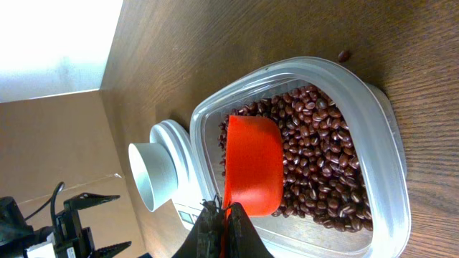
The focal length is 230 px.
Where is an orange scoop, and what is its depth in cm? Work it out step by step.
Pixel: (254, 143)
Edges: (251, 216), (257, 117)
Size in the image = √((257 − 251)² + (216 − 117)²) = 99 px
True size ≈ 5.1 cm
Distance = focal length × true size / size in the image = 230 × 5.1 / 99 = 11.8 cm
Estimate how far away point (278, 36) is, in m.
0.204
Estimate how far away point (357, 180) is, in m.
0.133
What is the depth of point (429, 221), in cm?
14.4
